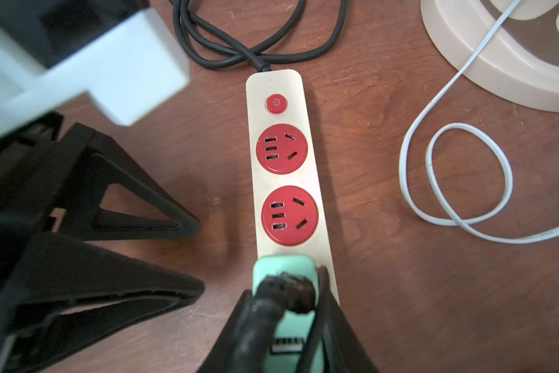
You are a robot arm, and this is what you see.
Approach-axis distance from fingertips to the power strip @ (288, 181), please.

Looks like 0.069m.

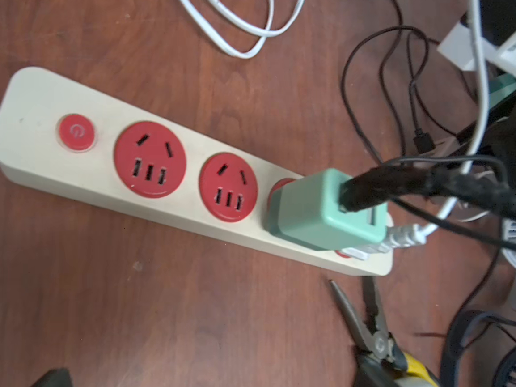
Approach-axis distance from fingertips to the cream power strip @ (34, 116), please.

Looks like 0.069m.

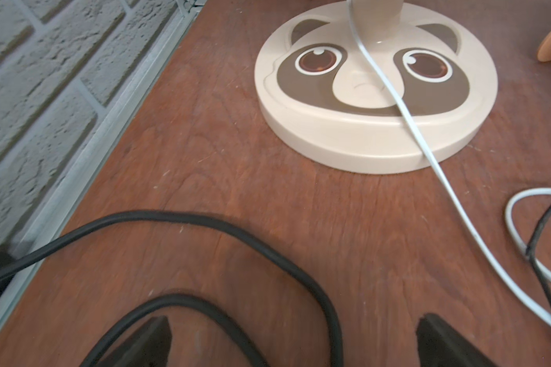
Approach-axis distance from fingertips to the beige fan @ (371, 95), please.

Looks like 0.157m.

